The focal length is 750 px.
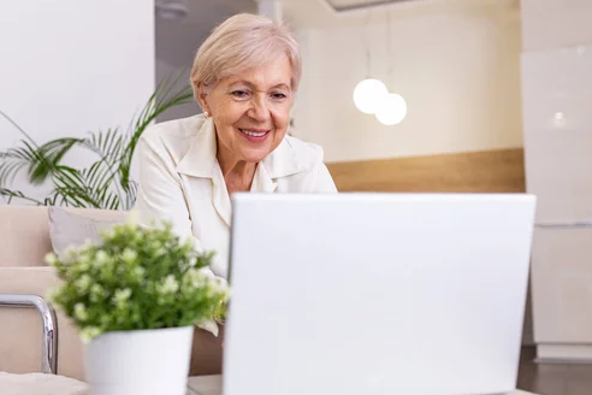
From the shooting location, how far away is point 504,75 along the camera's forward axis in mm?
6144

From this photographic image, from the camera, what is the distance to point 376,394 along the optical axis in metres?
0.91

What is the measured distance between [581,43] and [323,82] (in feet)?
7.69

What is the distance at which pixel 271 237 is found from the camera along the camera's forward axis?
0.81 meters

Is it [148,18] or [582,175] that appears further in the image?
[582,175]

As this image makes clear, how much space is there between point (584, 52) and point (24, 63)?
369cm

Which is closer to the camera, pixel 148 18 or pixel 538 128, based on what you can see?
pixel 148 18

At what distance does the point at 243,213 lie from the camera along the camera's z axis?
80 cm

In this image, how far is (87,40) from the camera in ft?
11.6

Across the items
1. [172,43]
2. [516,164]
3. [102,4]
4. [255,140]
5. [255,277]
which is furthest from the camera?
[172,43]

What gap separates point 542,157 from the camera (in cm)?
517

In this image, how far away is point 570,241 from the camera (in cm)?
510

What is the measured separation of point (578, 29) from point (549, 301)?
187cm

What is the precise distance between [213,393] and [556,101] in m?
4.66

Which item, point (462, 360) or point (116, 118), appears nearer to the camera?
point (462, 360)

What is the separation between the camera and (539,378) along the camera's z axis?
4.23 metres

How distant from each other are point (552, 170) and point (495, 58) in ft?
4.63

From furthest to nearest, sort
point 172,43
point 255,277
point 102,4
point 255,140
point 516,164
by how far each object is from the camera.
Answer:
point 172,43 > point 516,164 > point 102,4 > point 255,140 > point 255,277

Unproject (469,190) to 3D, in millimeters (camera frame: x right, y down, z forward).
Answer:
(1413, -53, 6150)

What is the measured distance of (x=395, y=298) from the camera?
2.88 feet

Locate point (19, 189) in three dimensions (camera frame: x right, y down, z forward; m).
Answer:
(-1.14, -0.03, 3.09)

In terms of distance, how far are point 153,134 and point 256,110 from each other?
24 centimetres

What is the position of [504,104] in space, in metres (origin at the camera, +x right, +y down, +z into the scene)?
(1.68, -0.75, 6.11)
